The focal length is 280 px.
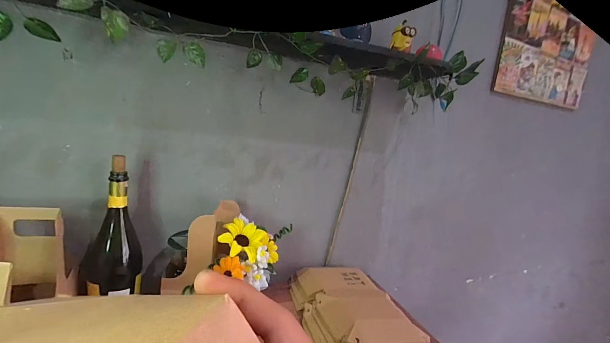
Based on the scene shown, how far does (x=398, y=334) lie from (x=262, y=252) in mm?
304

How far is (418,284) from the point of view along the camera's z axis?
1.491m

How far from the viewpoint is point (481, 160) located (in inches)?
57.98

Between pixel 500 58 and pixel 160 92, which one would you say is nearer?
pixel 160 92

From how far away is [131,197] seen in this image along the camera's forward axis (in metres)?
0.583

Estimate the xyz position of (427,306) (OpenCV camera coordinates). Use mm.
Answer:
(662, 733, 1500)

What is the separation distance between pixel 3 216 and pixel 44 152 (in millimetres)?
147

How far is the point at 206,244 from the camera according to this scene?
0.535 meters

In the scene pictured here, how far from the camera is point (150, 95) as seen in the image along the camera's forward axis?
1.862 feet

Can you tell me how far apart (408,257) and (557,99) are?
2.684ft

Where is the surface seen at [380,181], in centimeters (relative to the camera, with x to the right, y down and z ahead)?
(22.0, 2.9, 80.5)

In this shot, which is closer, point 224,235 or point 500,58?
point 224,235

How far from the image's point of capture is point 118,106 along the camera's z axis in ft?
1.829

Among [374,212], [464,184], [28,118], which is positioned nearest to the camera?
[28,118]

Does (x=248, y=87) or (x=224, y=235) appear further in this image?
(x=248, y=87)

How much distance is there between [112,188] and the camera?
20.24 inches

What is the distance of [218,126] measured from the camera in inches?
24.53

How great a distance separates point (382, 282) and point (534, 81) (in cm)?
84.8

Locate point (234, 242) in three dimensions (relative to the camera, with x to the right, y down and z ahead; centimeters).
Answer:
(-14.0, 14.1, 54.8)

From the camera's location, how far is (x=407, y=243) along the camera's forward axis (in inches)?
33.78

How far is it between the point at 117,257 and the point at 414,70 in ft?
2.313

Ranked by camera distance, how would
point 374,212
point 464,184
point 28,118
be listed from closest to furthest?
point 28,118, point 374,212, point 464,184

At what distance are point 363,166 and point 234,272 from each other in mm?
439
